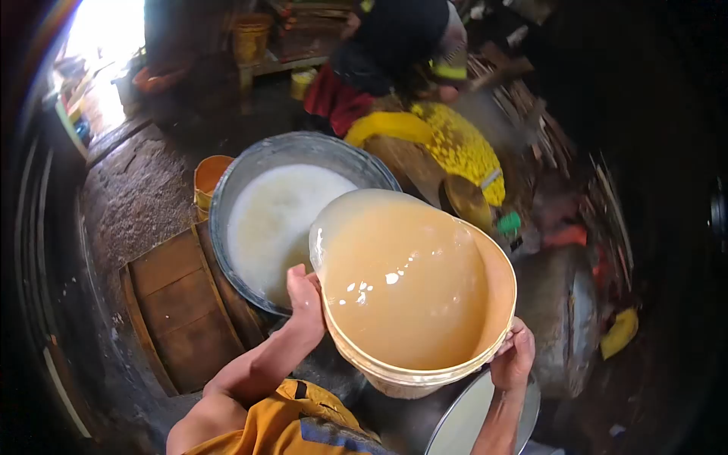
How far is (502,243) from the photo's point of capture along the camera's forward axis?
104.6 cm

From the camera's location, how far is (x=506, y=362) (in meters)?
0.28

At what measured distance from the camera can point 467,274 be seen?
0.39 meters

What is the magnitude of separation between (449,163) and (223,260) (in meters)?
1.24

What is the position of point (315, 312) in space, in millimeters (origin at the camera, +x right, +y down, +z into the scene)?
(-76, 119, 325)

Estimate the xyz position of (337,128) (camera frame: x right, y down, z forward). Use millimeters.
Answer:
(-164, -570, 1194)

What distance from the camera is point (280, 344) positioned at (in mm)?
295

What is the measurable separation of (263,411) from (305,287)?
0.20 meters

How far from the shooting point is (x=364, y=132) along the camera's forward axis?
3.222 feet

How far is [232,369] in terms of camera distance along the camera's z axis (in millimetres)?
267

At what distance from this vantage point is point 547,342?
107.6cm

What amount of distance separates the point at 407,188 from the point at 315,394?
0.85m

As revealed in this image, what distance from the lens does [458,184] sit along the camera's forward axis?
97.0cm

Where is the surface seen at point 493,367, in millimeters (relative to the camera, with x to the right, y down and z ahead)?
(202, 217, 286)

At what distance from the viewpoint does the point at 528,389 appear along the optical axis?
0.75 meters

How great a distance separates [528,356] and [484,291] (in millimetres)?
175
